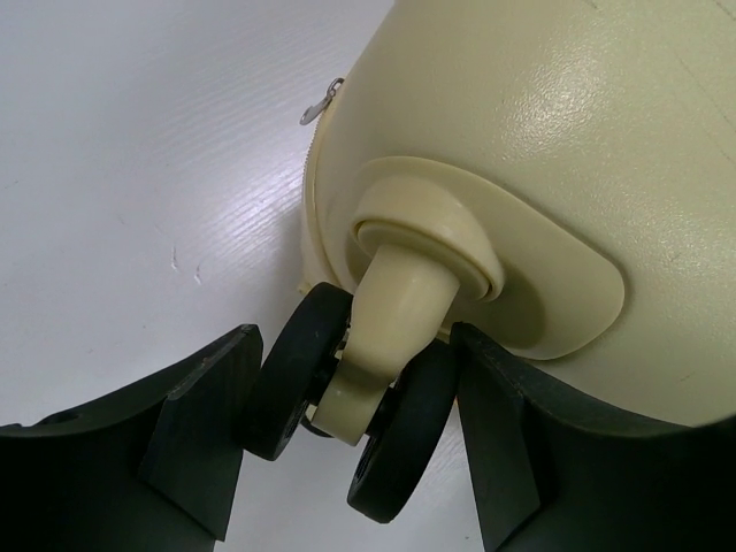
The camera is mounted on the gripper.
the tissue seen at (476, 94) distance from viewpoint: not visible
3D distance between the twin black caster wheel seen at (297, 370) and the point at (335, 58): 29.2 centimeters
